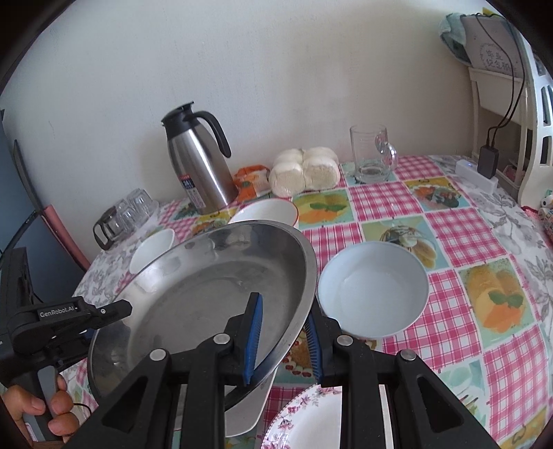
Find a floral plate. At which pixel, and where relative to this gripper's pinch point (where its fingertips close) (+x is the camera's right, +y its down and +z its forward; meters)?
[304,421], offset (0.021, 0.130, 0.016)

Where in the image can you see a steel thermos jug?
(196, 162)

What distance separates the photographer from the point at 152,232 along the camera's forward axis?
1.786ft

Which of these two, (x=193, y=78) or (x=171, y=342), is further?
(x=193, y=78)

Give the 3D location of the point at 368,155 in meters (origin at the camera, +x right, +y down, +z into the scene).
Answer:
(0.180, -0.180, 0.381)

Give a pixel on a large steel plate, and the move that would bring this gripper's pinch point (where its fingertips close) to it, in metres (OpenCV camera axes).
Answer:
(214, 294), offset (-0.067, 0.014, 0.071)

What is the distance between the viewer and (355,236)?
0.32 meters

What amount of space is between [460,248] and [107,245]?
916 millimetres

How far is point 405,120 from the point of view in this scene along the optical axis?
430 mm

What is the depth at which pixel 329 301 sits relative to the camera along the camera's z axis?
0.20 metres

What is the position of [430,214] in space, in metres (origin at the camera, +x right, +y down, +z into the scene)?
(0.256, -0.050, 0.296)

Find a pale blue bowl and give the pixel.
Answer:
(373, 290)

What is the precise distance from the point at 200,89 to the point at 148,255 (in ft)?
1.49

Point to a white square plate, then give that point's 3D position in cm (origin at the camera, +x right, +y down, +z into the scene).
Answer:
(252, 404), at (-2.7, 15.4, 15.9)

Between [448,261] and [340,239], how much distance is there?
171 mm

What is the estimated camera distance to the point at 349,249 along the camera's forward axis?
23.1cm

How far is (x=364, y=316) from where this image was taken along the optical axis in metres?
0.20

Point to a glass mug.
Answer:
(372, 155)

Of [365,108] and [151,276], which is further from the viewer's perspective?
[365,108]

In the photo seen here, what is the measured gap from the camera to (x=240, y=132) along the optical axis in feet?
1.72

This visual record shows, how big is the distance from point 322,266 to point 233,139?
453 mm

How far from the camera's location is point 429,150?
0.46 meters

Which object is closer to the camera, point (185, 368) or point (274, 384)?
point (185, 368)
